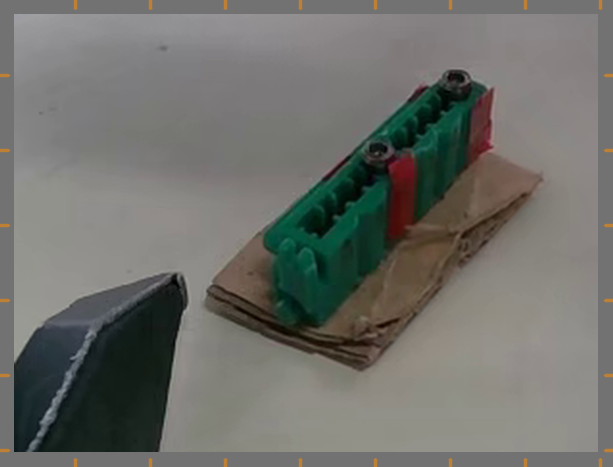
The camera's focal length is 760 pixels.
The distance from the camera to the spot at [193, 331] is 113 millimetres.
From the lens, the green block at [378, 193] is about 106 millimetres away.
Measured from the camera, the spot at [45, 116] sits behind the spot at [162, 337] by 58 millimetres.
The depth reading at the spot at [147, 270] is 121 millimetres.
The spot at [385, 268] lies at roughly 112 millimetres from the camera.
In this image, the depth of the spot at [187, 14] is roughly 174 millimetres.
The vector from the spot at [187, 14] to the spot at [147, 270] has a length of 76 millimetres.
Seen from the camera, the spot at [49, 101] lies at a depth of 155 millimetres.
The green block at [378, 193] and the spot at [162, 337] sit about 35 millimetres from each other.
